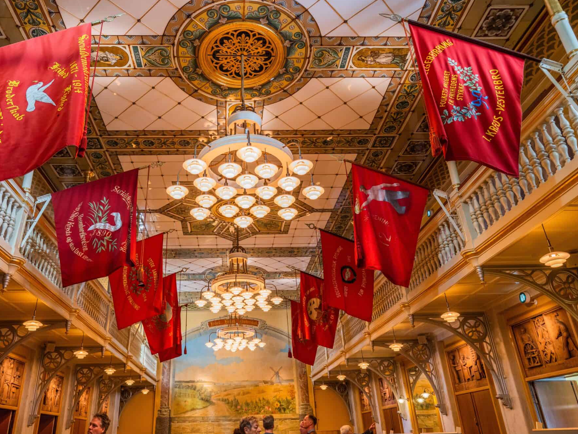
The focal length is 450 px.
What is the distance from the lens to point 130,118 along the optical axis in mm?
8455

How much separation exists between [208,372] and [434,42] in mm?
18006

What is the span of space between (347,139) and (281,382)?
13.9 meters

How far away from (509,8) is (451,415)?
8465 mm

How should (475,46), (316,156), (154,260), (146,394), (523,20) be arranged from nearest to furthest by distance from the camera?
(475,46), (523,20), (154,260), (316,156), (146,394)

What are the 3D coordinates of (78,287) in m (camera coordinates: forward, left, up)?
(8.24, 4.03, -1.35)

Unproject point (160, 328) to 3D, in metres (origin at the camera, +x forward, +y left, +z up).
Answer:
(10.28, 3.02, -2.60)

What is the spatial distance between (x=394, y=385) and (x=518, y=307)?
6699 millimetres

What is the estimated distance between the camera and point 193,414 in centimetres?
1892

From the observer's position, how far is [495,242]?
6.00m

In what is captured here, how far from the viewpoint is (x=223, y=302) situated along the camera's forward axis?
38.3ft

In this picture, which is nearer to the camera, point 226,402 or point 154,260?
point 154,260

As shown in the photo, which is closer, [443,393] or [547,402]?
[547,402]

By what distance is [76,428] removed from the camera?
539 inches

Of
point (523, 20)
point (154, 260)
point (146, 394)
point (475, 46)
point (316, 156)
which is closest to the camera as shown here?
point (475, 46)

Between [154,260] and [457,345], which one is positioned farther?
[457,345]

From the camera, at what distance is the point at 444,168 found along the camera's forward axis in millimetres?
10500

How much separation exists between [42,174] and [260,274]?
6917 millimetres

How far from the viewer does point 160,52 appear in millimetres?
7096

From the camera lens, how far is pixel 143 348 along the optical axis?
1600 centimetres

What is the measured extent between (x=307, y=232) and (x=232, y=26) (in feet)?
27.4

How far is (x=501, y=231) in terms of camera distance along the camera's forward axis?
5796 mm

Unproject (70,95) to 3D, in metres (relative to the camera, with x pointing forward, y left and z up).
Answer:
(4.26, 2.18, 1.21)
